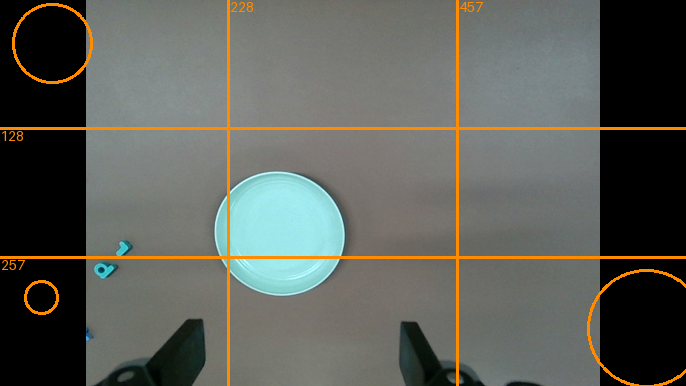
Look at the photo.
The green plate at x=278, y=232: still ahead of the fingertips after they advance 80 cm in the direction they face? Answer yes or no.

no

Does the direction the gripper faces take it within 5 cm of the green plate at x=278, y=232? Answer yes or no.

no

